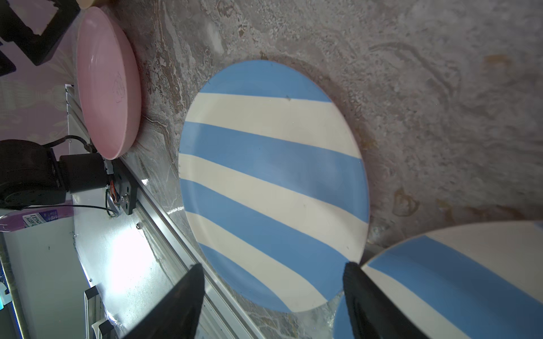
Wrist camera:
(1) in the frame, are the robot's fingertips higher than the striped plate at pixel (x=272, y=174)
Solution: no
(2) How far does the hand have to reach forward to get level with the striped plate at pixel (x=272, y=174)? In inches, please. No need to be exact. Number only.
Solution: 3
